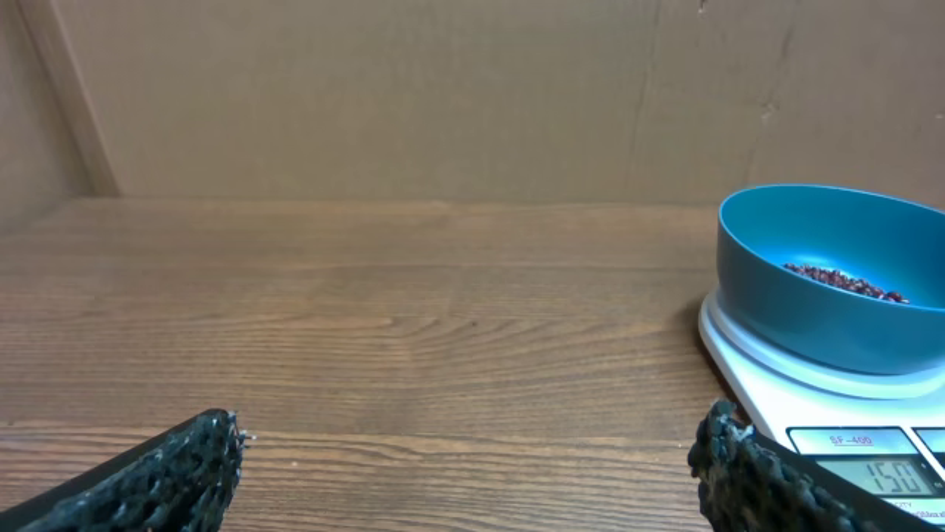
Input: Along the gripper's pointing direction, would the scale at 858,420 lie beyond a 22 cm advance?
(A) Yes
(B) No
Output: B
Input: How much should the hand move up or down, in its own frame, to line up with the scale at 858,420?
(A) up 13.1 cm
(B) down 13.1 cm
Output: B
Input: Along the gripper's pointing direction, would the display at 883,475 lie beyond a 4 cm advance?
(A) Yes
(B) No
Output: A
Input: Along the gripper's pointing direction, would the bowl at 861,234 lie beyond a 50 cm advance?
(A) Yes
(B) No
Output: B
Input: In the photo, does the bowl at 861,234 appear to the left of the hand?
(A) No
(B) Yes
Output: A
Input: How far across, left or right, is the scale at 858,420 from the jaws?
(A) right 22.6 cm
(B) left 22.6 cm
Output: A
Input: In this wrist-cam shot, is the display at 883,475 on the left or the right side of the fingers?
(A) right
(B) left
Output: A
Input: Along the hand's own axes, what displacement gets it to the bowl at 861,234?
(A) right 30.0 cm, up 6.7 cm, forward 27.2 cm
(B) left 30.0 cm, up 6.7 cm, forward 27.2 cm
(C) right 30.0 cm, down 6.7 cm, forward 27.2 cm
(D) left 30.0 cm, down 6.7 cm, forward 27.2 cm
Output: C
